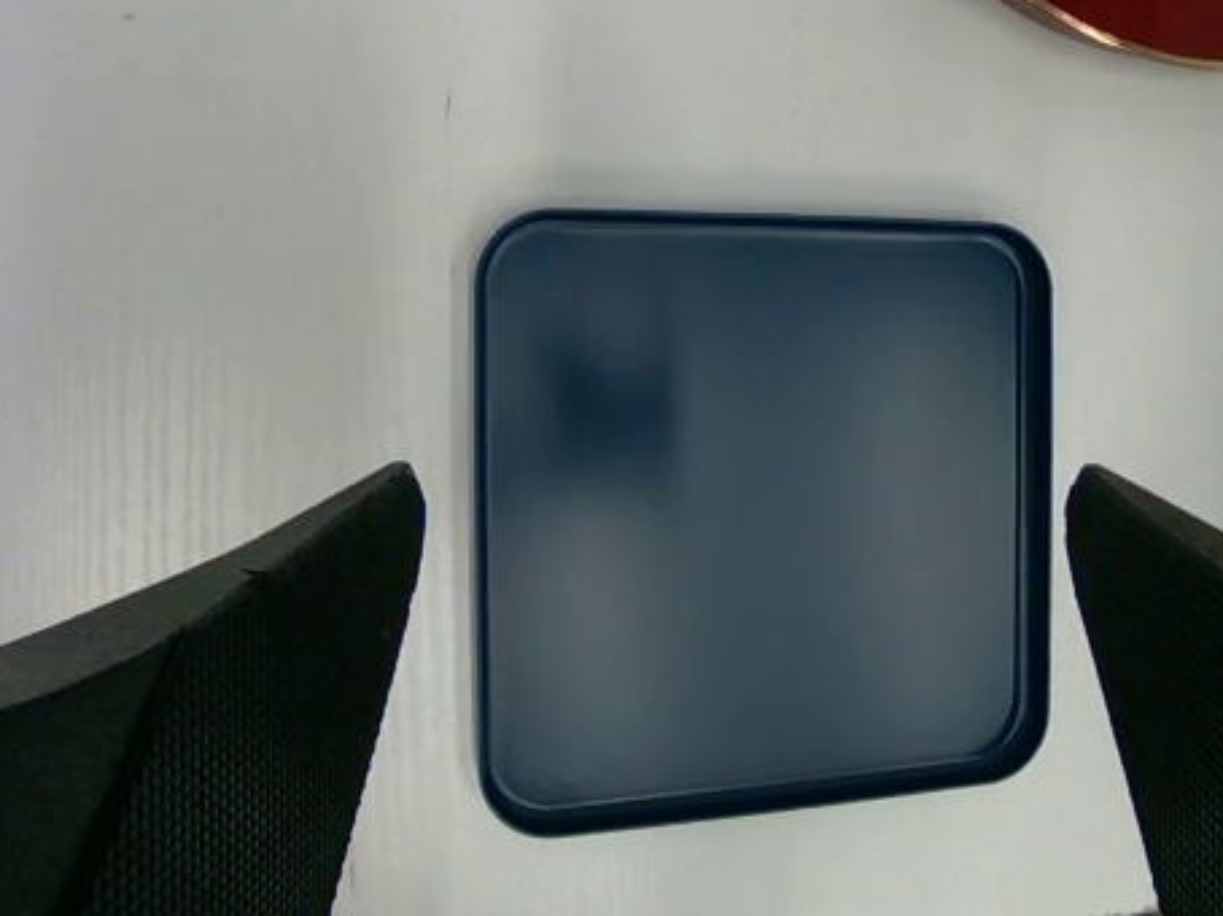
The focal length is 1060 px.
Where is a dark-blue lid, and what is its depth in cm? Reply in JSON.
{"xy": [761, 518], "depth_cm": 33.3}
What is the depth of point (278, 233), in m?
0.294
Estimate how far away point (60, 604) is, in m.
0.280
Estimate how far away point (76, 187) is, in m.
0.280
